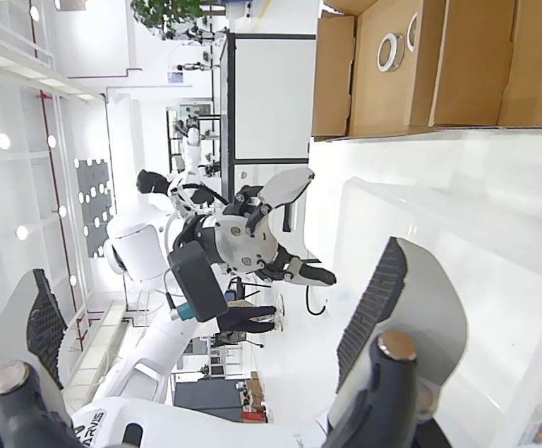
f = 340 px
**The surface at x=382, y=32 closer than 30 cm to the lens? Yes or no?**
no

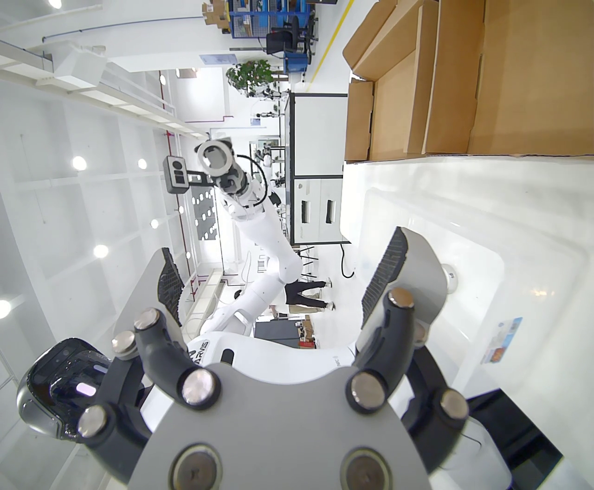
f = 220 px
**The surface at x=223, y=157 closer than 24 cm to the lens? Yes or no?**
no

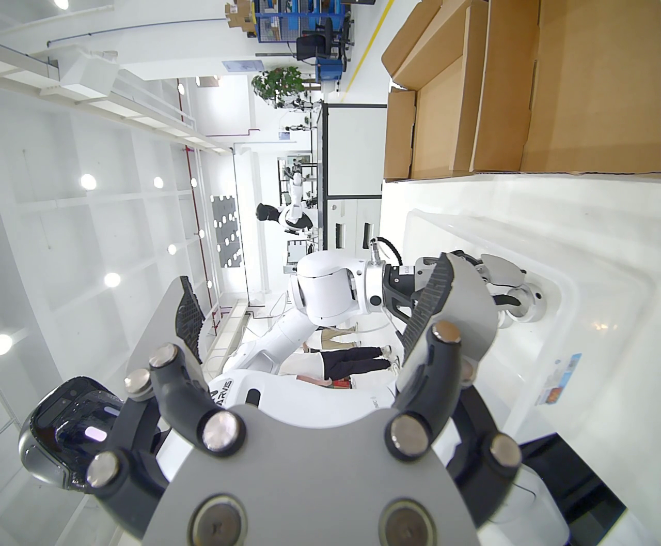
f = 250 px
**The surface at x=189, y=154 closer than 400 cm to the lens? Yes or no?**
no

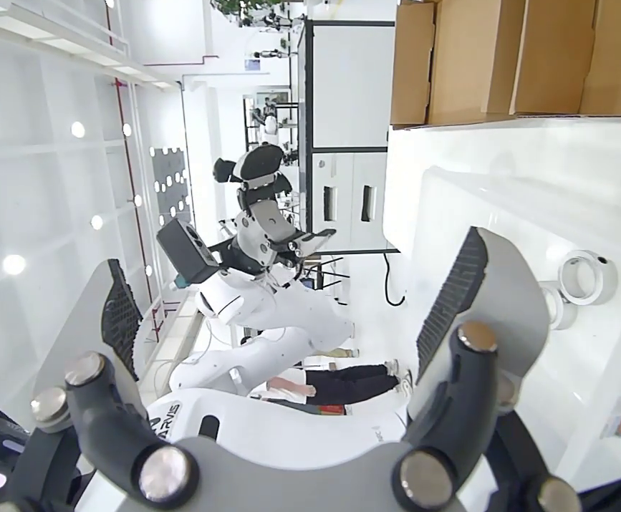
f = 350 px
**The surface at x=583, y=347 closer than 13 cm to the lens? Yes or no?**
no

